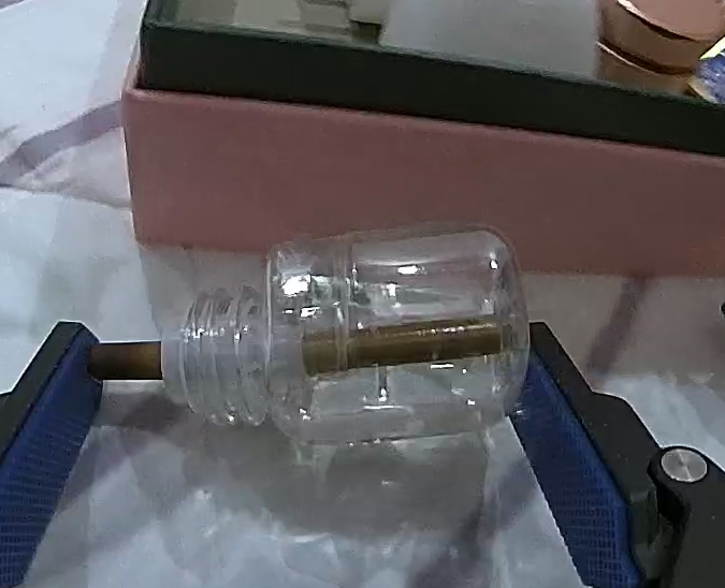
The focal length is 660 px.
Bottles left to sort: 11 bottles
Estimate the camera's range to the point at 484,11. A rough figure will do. 12cm
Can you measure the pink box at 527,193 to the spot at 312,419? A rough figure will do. 6cm
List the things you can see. Clear plastic bottle, brown rod, gripper jaws, box with items inside, pale patterned cloth.
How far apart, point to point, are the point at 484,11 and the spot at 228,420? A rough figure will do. 9cm
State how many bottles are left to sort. 11 bottles
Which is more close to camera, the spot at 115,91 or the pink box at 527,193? the pink box at 527,193
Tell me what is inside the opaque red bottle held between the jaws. The bottle is clear, not opaque red; a brown rod shows through it.
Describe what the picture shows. A gripper with blue-padded jaws holds a clear plastic bottle with a brown rod in it, above a pale cloth and in front of a pink box with a dark green rim.
